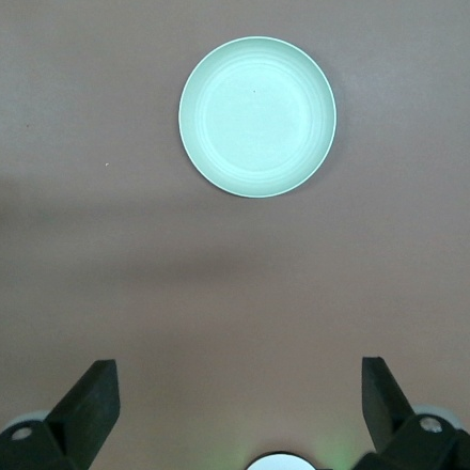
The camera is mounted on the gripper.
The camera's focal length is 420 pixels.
For a two-finger grasp, how wide is the green plate at (256, 106)? 226 mm
Along the viewing direction, how far away is the green plate at (256, 106)? 607 mm
